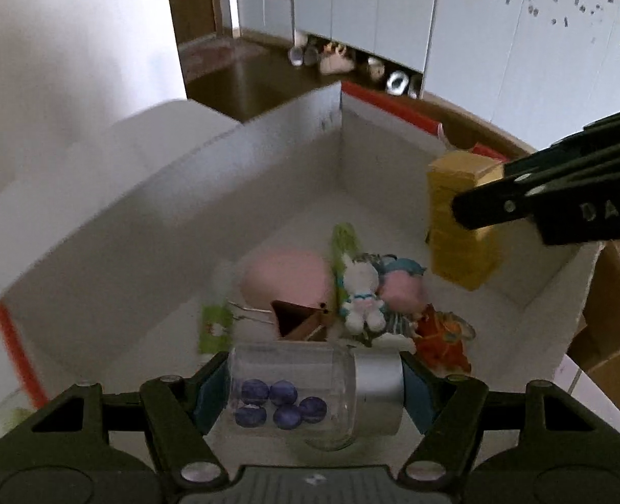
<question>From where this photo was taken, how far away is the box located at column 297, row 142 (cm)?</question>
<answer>The box located at column 297, row 142 sits about 26.6 centimeters away.</answer>
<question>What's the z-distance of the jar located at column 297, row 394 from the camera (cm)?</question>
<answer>12.7 centimeters, roughly.</answer>
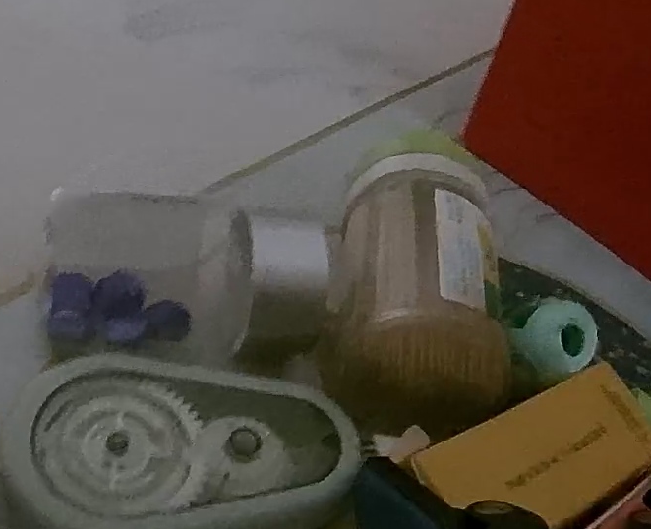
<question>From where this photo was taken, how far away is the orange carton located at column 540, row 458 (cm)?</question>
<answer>The orange carton located at column 540, row 458 sits about 15.2 centimeters away.</answer>
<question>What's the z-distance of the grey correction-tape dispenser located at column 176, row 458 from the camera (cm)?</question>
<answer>14.8 centimeters, roughly.</answer>
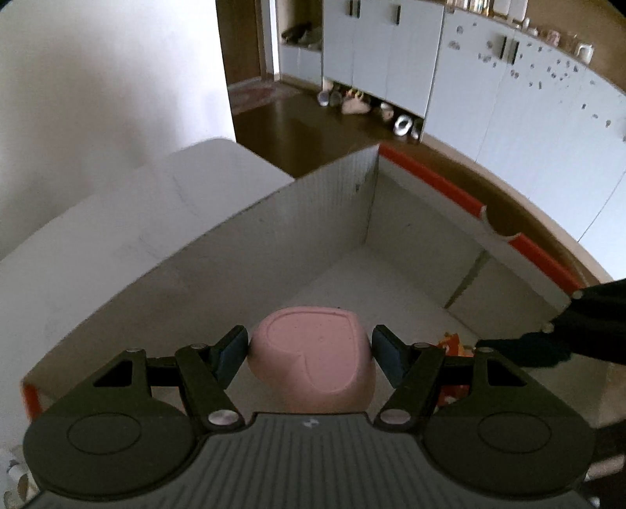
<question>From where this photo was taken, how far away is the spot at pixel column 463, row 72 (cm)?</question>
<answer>The spot at pixel column 463, row 72 sits about 115.7 centimeters away.</answer>
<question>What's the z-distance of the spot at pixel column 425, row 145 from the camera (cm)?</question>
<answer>166.4 centimeters, roughly.</answer>
